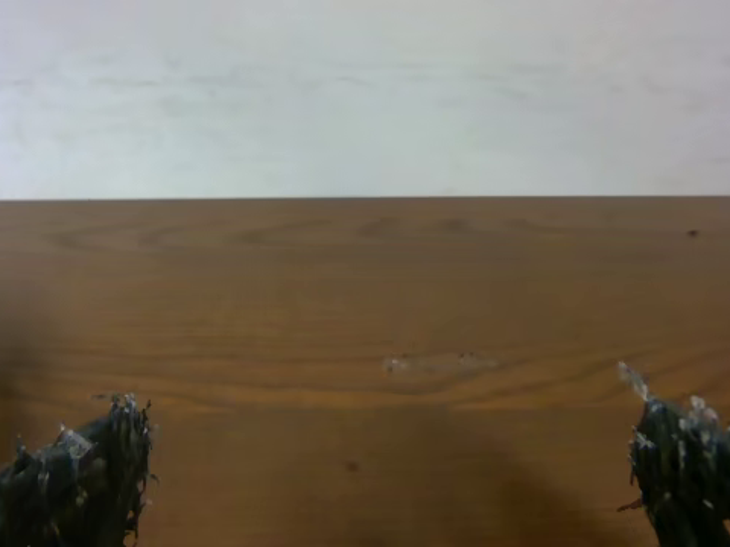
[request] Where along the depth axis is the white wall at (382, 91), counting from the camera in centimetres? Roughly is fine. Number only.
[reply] 56
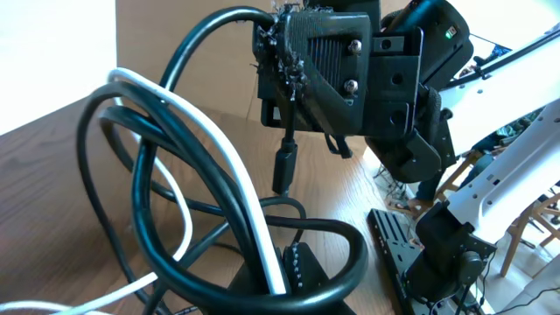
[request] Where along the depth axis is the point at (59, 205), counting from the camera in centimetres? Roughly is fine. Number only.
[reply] 42
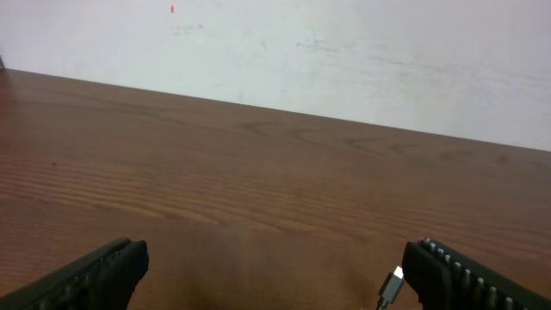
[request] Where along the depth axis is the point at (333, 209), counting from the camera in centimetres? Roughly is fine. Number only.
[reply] 37
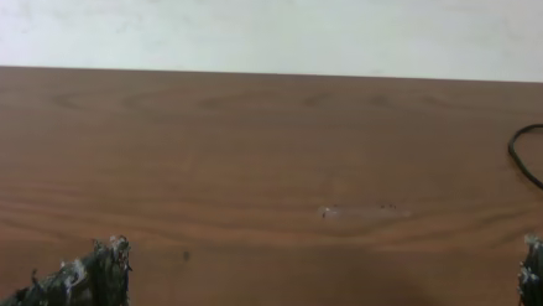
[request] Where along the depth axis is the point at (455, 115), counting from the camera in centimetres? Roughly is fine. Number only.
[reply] 49
